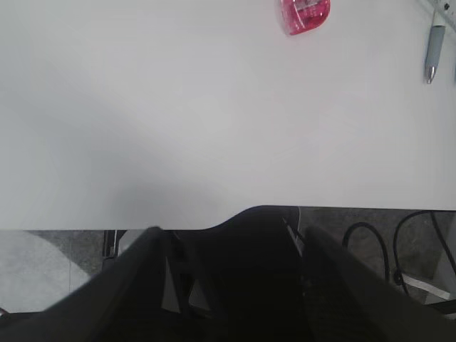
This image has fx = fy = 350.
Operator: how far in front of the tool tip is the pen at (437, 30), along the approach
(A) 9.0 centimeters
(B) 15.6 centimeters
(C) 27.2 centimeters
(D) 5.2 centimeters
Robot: C
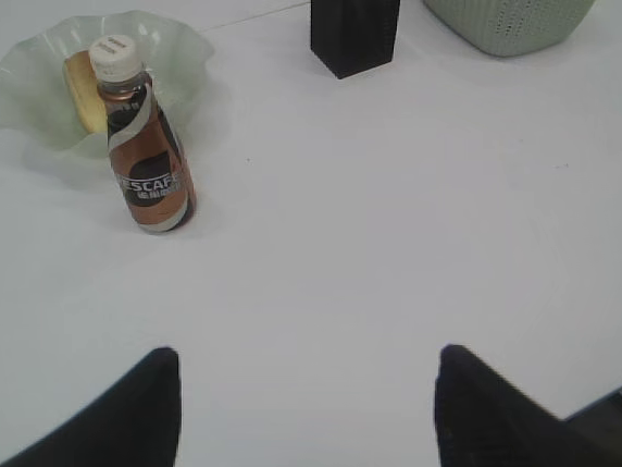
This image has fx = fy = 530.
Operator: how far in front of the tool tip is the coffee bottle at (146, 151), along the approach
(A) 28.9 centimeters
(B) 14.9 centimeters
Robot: A
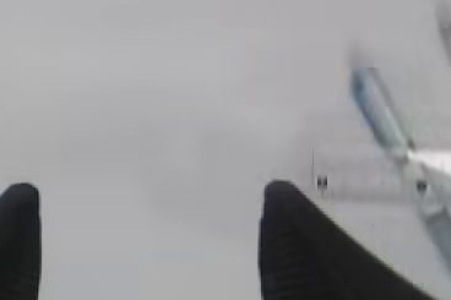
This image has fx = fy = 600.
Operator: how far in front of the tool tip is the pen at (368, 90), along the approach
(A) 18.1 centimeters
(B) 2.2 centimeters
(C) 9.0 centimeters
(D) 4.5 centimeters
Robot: A
